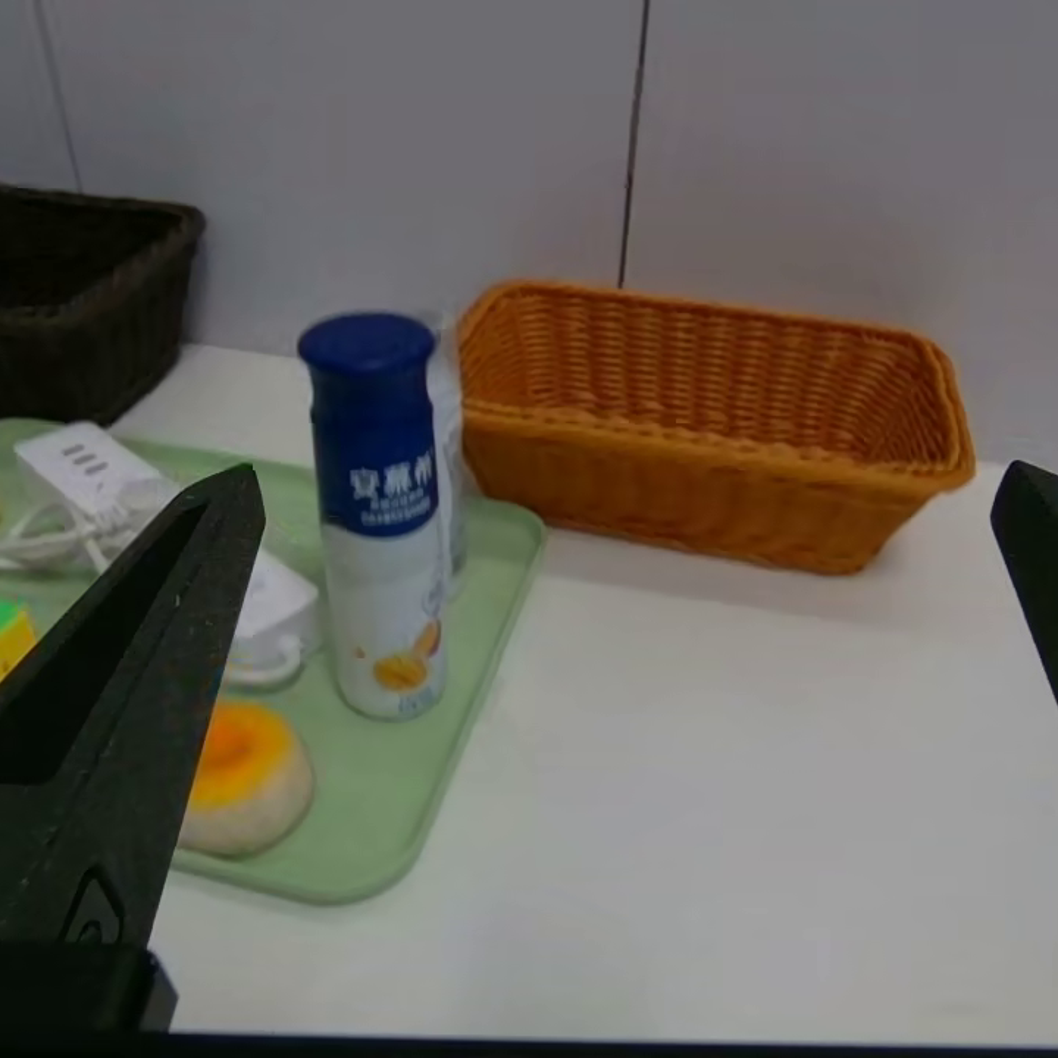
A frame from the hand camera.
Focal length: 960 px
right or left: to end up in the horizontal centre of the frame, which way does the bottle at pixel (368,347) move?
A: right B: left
A

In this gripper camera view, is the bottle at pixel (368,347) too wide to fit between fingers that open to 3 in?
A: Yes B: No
B

